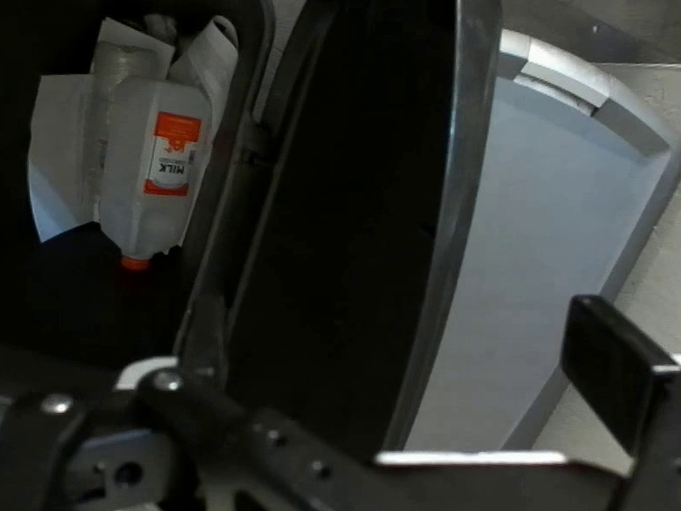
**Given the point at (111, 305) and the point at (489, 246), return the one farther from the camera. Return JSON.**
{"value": "point at (111, 305)"}

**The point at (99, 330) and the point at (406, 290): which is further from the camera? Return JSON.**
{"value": "point at (99, 330)"}

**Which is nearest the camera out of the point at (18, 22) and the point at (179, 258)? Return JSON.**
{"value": "point at (18, 22)"}

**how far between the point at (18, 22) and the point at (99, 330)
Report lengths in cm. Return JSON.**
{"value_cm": 32.4}

